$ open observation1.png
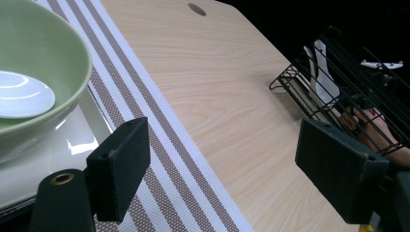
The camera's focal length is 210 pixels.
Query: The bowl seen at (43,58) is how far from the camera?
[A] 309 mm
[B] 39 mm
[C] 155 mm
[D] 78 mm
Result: C
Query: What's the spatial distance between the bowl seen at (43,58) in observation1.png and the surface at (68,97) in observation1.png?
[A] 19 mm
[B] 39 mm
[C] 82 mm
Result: B
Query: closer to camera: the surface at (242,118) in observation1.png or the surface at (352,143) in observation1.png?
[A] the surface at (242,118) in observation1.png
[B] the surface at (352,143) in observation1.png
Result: B
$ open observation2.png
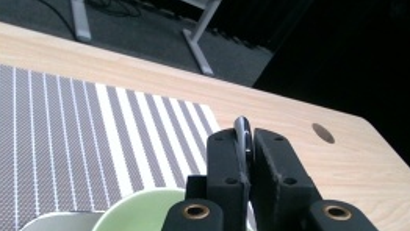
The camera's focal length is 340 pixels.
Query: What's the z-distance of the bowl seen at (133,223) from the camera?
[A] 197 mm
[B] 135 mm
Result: A
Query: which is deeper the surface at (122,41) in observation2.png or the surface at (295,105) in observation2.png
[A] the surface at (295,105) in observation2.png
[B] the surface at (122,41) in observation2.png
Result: B
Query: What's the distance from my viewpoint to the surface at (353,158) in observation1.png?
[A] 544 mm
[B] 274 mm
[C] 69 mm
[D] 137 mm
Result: C
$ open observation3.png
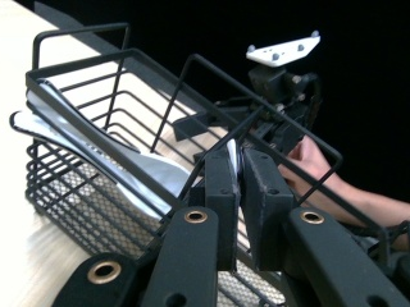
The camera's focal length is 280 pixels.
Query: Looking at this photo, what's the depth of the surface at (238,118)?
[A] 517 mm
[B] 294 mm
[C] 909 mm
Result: B
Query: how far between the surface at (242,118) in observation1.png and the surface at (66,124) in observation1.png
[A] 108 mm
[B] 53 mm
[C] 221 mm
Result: C
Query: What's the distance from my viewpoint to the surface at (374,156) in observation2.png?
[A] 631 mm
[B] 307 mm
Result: A
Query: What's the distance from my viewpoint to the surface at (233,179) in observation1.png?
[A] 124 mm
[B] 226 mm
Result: B
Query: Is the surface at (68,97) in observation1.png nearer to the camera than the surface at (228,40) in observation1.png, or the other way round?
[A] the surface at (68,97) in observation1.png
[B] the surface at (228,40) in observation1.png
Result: A
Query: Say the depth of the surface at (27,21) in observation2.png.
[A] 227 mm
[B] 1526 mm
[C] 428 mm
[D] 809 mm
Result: B
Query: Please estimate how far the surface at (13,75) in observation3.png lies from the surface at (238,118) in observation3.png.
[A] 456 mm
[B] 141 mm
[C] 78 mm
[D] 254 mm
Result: D
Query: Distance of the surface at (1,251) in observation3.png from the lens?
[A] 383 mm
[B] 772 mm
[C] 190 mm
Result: C
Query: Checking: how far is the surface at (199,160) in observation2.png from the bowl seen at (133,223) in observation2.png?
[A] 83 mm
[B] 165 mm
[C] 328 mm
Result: B
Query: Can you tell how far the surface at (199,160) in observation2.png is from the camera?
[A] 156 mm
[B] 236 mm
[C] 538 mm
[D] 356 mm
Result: D
